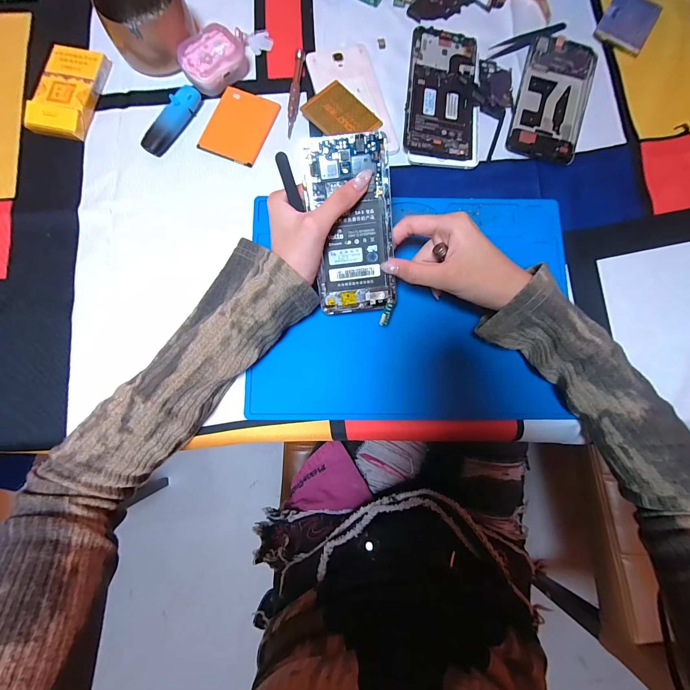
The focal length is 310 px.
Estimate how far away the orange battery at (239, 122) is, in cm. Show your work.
Opposite edges: (254, 94), (223, 157)
True size across the view ~ 7.6 cm
Size in the image = sqrt((254 - 223)**2 + (157 - 94)**2) = 70 px
Depth = focal length * true size / size in the image = 310 * 7.6 / 70 = 33.7 cm
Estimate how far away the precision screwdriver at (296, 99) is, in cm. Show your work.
Opposite edges: (299, 48), (289, 138)
True size across the view ~ 10.0 cm
Size in the image = sqrt((299 - 289)**2 + (138 - 48)**2) = 91 px
Depth = focal length * true size / size in the image = 310 * 10.0 / 91 = 34.1 cm
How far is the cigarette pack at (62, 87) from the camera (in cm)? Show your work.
Opposite edges: (82, 48), (49, 135)
True size across the view ~ 10.0 cm
Size in the image = sqrt((82 - 49)**2 + (135 - 48)**2) = 93 px
Depth = focal length * true size / size in the image = 310 * 10.0 / 93 = 33.3 cm
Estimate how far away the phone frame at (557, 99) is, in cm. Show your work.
Opposite edges: (567, 39), (536, 159)
True size across the view ~ 13.8 cm
Size in the image = sqrt((567 - 536)**2 + (159 - 39)**2) = 124 px
Depth = focal length * true size / size in the image = 310 * 13.8 / 124 = 34.5 cm
